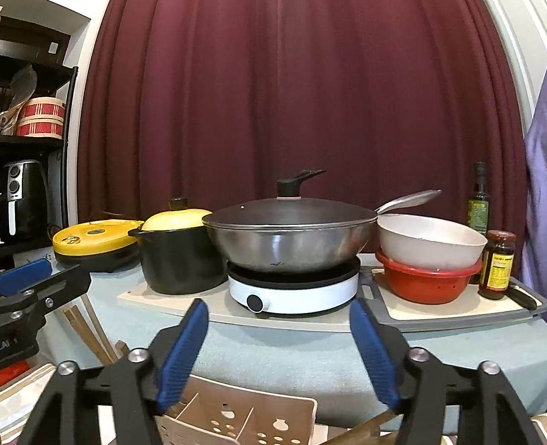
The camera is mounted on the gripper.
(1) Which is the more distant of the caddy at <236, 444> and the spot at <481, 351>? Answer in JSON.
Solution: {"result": "spot at <481, 351>"}
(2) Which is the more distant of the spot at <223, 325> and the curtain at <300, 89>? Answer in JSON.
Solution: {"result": "curtain at <300, 89>"}
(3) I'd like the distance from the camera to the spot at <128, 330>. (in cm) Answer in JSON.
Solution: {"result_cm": 42.5}
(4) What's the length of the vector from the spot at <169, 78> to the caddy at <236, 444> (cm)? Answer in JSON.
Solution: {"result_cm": 112.2}
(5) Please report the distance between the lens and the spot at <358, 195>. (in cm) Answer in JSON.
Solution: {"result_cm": 80.0}
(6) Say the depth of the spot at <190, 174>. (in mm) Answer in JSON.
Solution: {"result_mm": 950}
